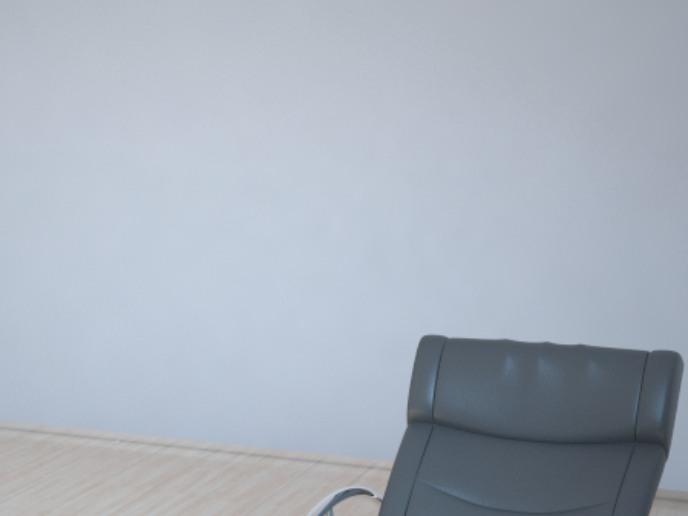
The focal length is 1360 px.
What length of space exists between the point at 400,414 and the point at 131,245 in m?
1.47

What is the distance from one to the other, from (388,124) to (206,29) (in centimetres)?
92

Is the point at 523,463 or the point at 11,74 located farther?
the point at 11,74

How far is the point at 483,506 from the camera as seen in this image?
142 inches

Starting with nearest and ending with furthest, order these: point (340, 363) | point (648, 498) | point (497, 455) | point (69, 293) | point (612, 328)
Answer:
point (648, 498), point (497, 455), point (612, 328), point (340, 363), point (69, 293)

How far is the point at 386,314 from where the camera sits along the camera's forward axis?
5.84 metres

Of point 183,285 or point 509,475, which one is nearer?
point 509,475

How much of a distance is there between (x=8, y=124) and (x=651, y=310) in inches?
120

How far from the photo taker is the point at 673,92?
5.34m

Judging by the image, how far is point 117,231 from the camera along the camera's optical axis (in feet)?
20.5

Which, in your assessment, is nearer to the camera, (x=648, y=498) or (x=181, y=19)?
(x=648, y=498)

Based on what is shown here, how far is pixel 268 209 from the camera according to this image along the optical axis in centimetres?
597

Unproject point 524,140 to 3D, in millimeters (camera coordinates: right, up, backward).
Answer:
(723, 470, -5554)

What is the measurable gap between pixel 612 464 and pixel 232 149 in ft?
9.38

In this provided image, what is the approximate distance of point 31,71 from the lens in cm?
628

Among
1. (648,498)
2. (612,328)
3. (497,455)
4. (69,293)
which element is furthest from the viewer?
(69,293)

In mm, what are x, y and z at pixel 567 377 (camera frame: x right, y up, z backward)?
(617, -332, -3780)

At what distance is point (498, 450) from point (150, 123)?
2.92m

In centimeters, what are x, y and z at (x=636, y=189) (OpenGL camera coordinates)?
(114, 27, -543)

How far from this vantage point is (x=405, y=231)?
5.77 metres

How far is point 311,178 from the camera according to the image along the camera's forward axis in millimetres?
5883

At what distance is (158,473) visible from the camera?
19.2 ft

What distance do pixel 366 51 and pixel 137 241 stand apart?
1.39m
